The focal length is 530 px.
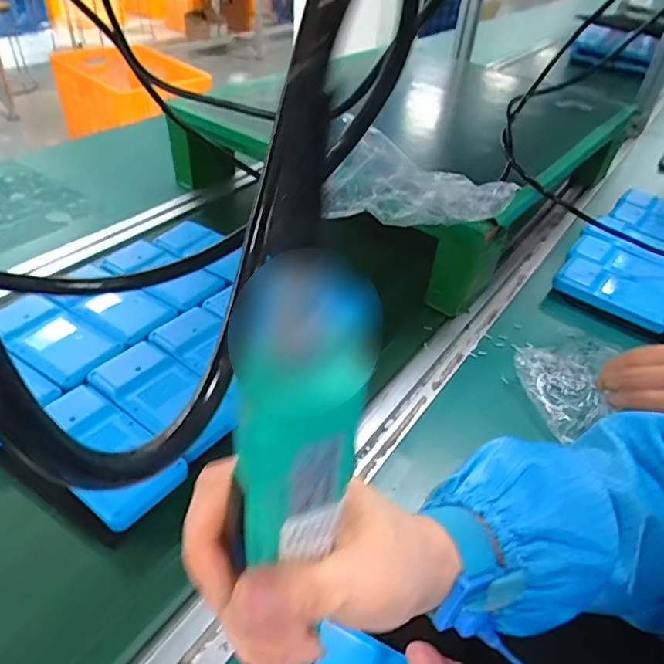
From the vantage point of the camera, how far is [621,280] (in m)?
0.68

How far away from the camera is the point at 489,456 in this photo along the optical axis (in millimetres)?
295

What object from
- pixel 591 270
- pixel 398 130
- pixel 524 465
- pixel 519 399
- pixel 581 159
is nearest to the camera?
pixel 524 465

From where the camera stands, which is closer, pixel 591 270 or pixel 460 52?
pixel 591 270

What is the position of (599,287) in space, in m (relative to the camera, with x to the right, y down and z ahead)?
(0.335, -0.056, 0.670)

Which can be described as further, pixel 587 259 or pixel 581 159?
pixel 581 159

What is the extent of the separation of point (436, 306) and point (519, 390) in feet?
0.51

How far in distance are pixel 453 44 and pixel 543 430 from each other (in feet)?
5.84

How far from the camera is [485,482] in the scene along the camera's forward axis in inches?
10.81

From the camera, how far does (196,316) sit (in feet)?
1.86

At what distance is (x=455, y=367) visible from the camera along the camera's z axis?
566 millimetres

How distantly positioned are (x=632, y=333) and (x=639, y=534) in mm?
414

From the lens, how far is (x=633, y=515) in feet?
0.91

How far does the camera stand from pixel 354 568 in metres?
0.18

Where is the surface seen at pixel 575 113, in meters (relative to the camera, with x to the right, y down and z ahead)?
(0.414, -0.372, 0.908)

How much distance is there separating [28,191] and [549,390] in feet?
2.48

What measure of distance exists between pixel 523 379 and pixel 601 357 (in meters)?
0.09

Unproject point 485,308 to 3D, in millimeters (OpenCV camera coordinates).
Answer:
(189, -29, 657)

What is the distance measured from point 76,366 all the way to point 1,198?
0.42 m

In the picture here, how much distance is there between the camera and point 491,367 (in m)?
0.57

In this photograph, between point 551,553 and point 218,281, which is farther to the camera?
point 218,281

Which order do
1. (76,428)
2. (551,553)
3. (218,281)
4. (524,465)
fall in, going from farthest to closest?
(218,281) > (76,428) > (524,465) > (551,553)

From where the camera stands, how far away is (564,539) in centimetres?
25.5
